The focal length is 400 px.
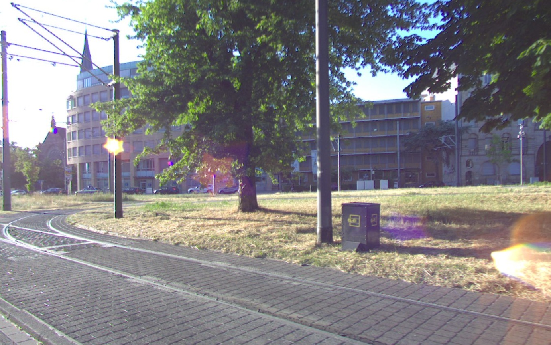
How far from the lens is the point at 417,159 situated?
75958 mm

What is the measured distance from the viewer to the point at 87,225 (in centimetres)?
1375

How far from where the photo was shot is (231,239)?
903 centimetres

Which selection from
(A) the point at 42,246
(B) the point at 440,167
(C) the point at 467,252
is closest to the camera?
(C) the point at 467,252

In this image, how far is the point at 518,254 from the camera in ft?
20.9

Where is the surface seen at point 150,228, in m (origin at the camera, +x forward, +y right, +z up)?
(11.67, -3.73, -1.62)

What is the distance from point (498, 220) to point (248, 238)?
622cm

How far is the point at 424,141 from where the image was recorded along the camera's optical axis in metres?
67.1

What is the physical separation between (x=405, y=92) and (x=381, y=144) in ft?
228

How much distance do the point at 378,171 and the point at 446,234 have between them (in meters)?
67.7

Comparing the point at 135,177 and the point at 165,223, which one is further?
the point at 135,177

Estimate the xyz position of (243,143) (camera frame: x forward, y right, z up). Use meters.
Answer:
(12.33, -0.99, 0.85)

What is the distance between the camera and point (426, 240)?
801 cm

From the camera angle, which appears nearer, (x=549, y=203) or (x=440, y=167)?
(x=549, y=203)

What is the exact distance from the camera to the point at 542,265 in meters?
5.84

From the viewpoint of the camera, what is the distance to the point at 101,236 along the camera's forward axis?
11280 millimetres

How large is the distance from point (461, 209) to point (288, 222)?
558 centimetres

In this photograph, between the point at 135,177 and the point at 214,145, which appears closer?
the point at 214,145

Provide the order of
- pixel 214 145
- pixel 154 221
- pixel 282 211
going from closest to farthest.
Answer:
pixel 214 145 → pixel 154 221 → pixel 282 211

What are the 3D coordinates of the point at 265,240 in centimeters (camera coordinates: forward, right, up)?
(893, -23, -150)

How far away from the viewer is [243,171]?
10.9 m

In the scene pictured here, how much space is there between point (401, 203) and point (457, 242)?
26.0 feet

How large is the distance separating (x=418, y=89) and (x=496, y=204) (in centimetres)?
599
